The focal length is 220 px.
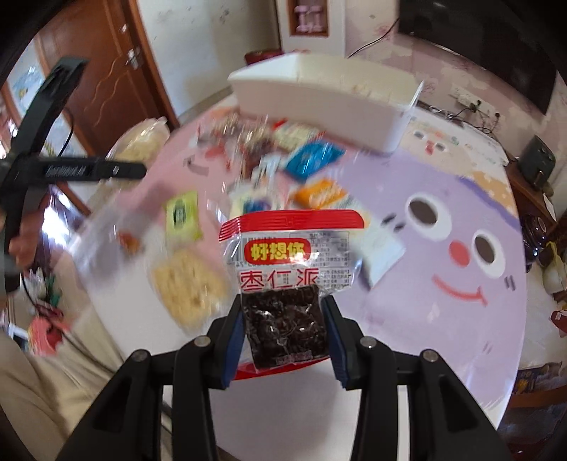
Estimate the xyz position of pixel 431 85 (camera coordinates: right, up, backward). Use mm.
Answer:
(934, 1007, -848)

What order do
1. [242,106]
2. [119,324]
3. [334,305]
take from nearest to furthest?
[334,305] < [119,324] < [242,106]

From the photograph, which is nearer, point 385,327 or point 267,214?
point 267,214

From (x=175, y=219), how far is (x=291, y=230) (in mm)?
169

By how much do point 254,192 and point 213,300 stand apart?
108 mm

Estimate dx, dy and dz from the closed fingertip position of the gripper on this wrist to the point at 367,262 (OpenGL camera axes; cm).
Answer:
(6.9, 2.1, -4.4)

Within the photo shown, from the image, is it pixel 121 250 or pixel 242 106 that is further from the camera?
pixel 242 106

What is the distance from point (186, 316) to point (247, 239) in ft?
0.32

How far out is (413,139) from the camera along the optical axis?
0.29 meters

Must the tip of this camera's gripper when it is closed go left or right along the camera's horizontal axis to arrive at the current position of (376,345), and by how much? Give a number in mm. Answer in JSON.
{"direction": "right", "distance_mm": 35}

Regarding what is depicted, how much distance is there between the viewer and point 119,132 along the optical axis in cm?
138.8

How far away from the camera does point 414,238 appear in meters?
0.20

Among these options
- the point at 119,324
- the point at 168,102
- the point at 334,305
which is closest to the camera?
the point at 334,305

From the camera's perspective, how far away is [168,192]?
0.896 ft

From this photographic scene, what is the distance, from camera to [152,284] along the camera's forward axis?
0.20m

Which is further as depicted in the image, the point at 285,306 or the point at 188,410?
the point at 285,306

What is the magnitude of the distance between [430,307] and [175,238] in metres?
0.26

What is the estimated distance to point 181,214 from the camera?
0.740 ft

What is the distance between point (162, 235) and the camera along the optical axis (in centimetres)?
23.5

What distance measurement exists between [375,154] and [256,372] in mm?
296

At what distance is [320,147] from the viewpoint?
0.25 meters

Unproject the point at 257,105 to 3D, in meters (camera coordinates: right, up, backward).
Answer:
(-0.045, 0.240, -0.319)

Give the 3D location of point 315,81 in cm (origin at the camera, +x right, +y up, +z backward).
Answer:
(7.8, 40.3, -42.3)

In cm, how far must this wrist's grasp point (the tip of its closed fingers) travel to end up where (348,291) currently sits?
7.6

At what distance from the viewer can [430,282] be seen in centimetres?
17.4

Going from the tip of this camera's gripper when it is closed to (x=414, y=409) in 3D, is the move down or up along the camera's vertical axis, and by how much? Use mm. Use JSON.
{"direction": "down", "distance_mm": 23}

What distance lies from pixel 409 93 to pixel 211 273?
1.600ft
